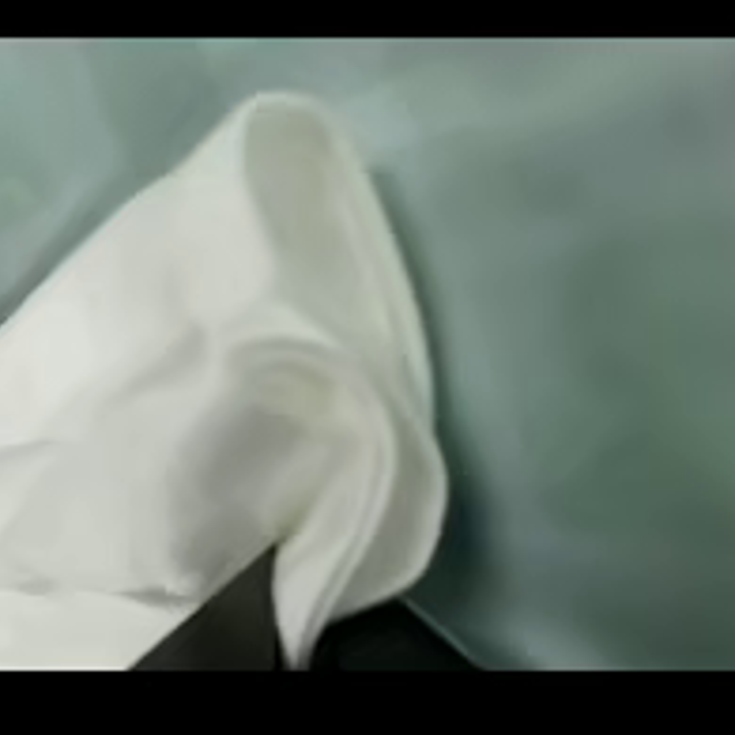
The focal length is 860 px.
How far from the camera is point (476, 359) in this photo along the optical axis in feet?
0.43

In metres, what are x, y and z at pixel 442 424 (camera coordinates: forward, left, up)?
(0.141, -0.012, -0.009)

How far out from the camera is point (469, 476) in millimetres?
140

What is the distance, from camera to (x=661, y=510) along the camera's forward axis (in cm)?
11.7

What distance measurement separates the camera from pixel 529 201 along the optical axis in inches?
4.48

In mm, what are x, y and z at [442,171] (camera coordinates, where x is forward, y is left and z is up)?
(122, -10, 27)

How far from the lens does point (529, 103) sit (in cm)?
10.9

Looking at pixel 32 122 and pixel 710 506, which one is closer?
pixel 710 506

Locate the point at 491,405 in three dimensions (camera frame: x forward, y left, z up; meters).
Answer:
(0.131, -0.019, -0.006)

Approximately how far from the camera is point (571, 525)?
129mm

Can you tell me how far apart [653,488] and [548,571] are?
27mm

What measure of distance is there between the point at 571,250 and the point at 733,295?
0.80 inches

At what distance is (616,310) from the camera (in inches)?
4.36

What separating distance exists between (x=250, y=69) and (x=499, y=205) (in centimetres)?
5.2

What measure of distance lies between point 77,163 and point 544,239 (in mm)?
124

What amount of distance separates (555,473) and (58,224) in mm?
145

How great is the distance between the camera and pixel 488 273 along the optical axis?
0.12 m

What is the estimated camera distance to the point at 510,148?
113 millimetres

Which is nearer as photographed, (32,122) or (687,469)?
(687,469)
